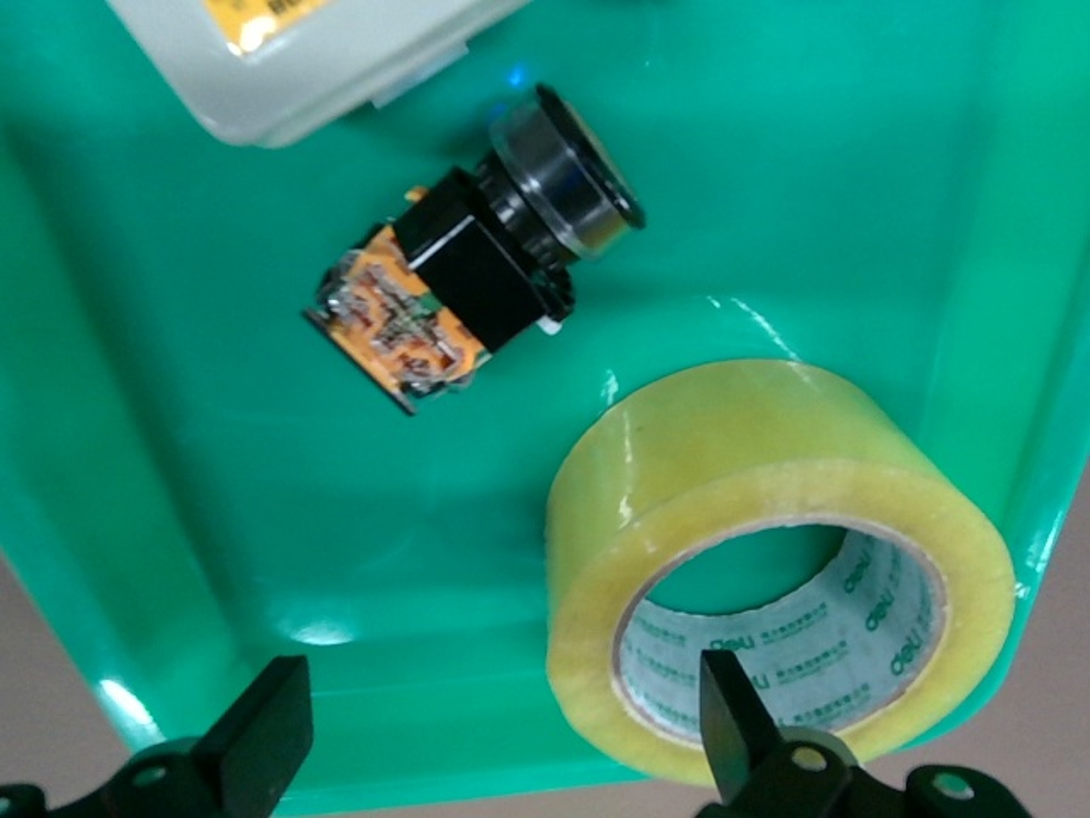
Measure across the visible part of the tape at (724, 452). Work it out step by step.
Actual size ≈ 10.0 cm
Edges: (551, 597), (995, 530)
Apparent size = √((995 - 551)² + (597 - 530)²) = 449 px
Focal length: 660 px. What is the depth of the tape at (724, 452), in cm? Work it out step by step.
Distance = focal length × actual size / apparent size = 660 × 10.0 / 449 = 14.7 cm
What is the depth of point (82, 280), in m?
0.15
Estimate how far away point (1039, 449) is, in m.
0.16
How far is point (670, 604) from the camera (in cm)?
21.5
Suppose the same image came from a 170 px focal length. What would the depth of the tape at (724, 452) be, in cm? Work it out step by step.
Distance = focal length × actual size / apparent size = 170 × 10.0 / 449 = 3.8 cm
